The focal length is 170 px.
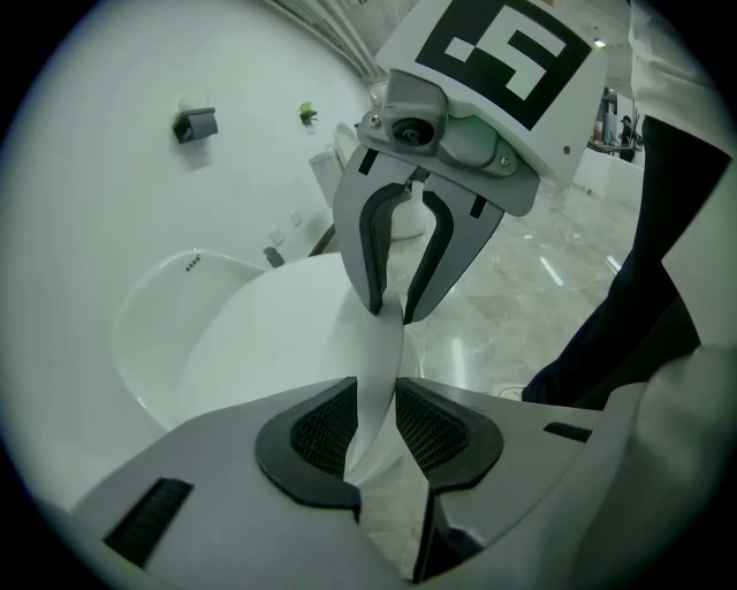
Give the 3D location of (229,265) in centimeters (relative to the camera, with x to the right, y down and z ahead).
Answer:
(-36.7, -6.8, 37.0)

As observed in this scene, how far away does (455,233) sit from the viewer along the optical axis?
94 millimetres

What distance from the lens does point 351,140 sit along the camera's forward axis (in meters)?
0.979

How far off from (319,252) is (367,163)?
136.5cm

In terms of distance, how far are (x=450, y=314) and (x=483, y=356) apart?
21.5cm

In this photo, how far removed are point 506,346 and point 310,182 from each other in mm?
1641

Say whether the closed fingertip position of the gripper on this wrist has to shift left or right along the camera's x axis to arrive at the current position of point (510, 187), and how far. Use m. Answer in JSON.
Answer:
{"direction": "right", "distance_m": 0.067}

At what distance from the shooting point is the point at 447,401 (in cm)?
7.1

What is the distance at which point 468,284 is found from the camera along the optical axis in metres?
0.767

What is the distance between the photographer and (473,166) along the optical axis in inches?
2.79

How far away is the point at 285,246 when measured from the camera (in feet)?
3.311

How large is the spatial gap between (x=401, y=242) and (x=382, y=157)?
1.145 meters

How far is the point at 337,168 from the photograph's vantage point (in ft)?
2.895

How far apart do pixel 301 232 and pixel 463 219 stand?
1.272 meters

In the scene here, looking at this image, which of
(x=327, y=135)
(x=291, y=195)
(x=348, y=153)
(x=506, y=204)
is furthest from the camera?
(x=327, y=135)

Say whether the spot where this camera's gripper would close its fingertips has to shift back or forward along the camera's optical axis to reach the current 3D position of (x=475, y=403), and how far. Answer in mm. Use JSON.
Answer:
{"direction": "back", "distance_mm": 47}

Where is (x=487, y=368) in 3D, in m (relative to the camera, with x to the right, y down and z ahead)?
(0.380, 0.253, 0.492)

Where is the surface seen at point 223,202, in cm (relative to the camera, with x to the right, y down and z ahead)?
(-69.8, -42.1, 61.3)

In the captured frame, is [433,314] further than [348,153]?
No

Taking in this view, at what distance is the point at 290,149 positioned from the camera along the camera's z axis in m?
1.001

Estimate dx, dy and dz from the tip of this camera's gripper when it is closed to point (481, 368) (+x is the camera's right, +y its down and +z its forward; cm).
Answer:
(35.3, 20.0, 38.8)

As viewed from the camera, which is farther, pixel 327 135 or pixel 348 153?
pixel 327 135

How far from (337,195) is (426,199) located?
2.21 inches

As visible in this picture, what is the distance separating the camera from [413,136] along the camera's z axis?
0.070 m

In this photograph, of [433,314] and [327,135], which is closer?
[433,314]

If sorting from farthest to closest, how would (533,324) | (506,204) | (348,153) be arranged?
(348,153) → (533,324) → (506,204)

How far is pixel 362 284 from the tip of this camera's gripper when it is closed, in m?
0.063
